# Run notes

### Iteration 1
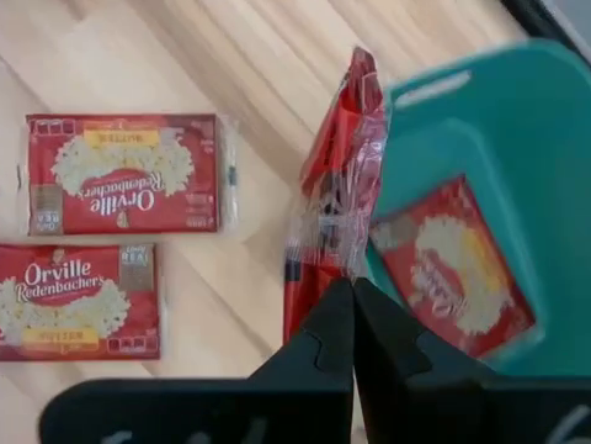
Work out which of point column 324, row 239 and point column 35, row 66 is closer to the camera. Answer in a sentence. Of the two, point column 324, row 239 and point column 35, row 66, the one nearest the camera is point column 324, row 239.
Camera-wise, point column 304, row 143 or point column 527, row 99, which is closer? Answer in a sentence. Of point column 304, row 143 and point column 527, row 99, nearest the camera position is point column 527, row 99.
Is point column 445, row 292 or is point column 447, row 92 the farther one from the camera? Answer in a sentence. Of point column 445, row 292 and point column 447, row 92, the camera is farther from point column 445, row 292.
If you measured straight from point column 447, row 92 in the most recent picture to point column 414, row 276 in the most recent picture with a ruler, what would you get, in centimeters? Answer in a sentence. The distance from point column 447, row 92 in the most recent picture to point column 414, row 276 in the most recent picture is 15.9 centimetres.

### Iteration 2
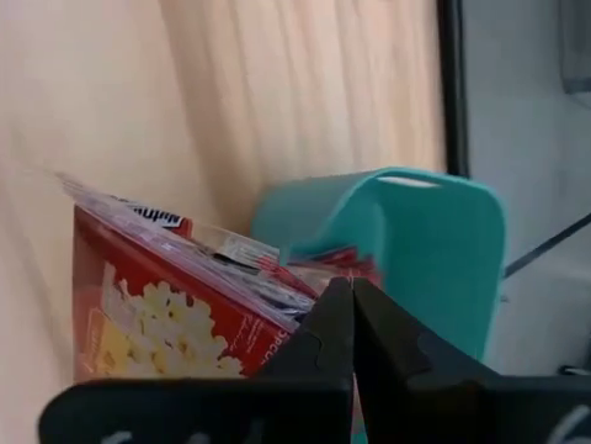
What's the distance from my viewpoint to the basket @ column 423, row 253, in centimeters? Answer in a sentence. The estimated depth of the basket @ column 423, row 253 from the camera is 36.4 centimetres.
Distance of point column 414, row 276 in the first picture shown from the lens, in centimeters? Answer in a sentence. The z-distance from the camera to point column 414, row 276 in the first picture shown is 35.6 centimetres.

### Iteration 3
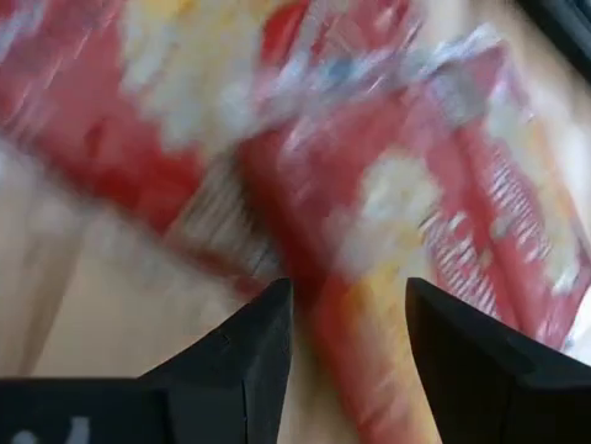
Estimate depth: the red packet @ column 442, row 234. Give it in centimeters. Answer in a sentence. Relative to the camera, the red packet @ column 442, row 234 sits at a depth of 14.5 centimetres.
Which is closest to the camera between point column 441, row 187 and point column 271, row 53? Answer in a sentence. In the comparison between point column 441, row 187 and point column 271, row 53, the closer to the camera is point column 271, row 53.
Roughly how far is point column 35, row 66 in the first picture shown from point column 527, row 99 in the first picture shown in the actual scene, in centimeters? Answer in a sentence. A straight line from point column 35, row 66 in the first picture shown to point column 527, row 99 in the first picture shown would be 41.5 centimetres long.
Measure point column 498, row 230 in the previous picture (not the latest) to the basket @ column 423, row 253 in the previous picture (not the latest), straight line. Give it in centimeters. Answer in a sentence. The distance separating point column 498, row 230 in the previous picture (not the latest) and the basket @ column 423, row 253 in the previous picture (not the latest) is roughly 7.8 centimetres.
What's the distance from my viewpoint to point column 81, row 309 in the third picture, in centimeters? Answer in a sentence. The depth of point column 81, row 309 in the third picture is 9.8 centimetres.
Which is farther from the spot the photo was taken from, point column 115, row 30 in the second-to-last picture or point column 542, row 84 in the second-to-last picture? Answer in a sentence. Seen from the camera, of point column 115, row 30 in the second-to-last picture and point column 542, row 84 in the second-to-last picture the further one is point column 542, row 84 in the second-to-last picture.
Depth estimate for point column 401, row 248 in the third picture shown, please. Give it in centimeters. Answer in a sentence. The camera is separated from point column 401, row 248 in the third picture shown by 12.9 centimetres.
